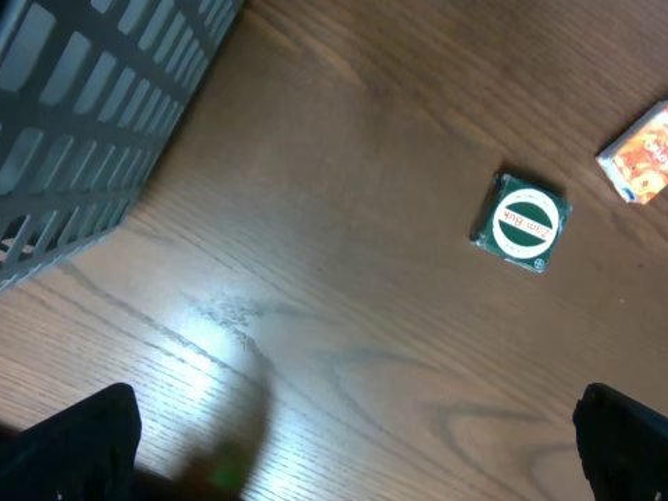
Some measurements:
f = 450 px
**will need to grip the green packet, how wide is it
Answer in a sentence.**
The green packet has a width of 6.3 cm.

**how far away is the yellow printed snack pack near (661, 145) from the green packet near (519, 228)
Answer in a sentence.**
The green packet near (519, 228) and the yellow printed snack pack near (661, 145) are 13.7 cm apart.

